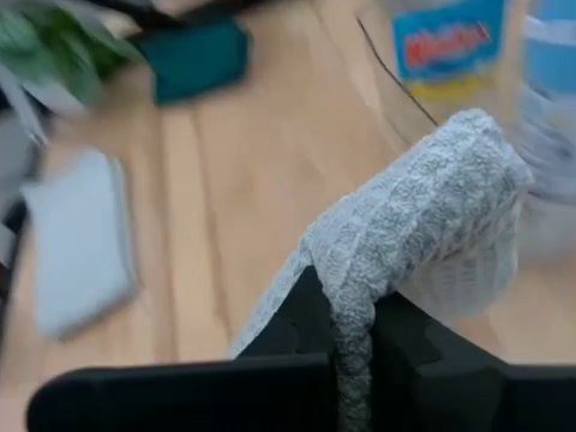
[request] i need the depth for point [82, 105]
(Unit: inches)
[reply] That's 21.5 in.
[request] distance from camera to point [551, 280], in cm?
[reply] That's 26.2 cm.
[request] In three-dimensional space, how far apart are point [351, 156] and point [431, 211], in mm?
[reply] Approximately 301 mm.
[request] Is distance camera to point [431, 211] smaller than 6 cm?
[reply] no
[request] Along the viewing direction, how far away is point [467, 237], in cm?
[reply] The camera is 9.5 cm from point [467, 237].
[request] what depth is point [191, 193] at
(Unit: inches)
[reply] I'd say 16.7 in.
